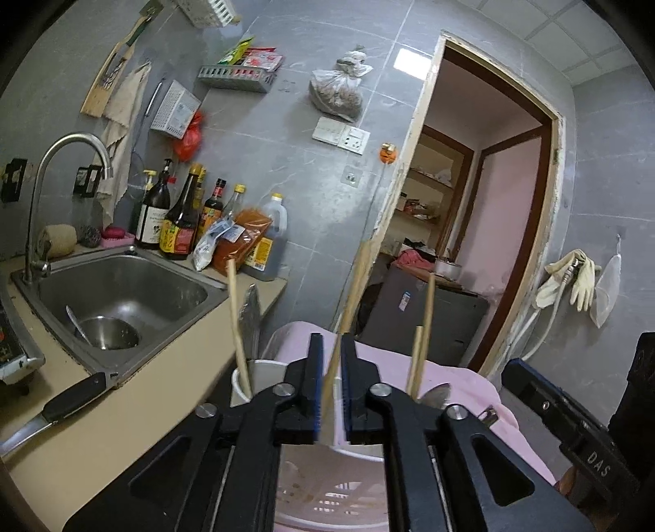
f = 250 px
- Tell me the distance from the viewpoint to the surface at 512,263.
- about 114.7 centimetres
- Tell me the distance from the viewpoint to the surface at 500,167.
- about 143.2 centimetres
- Tell me the distance from the viewpoint to the surface at 254,308.
- about 16.0 centimetres
- Tell me the distance from the viewpoint to the surface at 505,358.
- about 84.8 centimetres
- Tell me the distance from the viewpoint to the surface at 528,311.
- about 80.4 centimetres
- Tell me the distance from the viewpoint to the surface at 308,106.
- about 69.4 centimetres
- does the surface at 278,304 exceed 100 centimetres in distance from the camera
- no
- I want to know how far the surface at 505,358 is from the surface at 308,106.
- about 125.0 centimetres
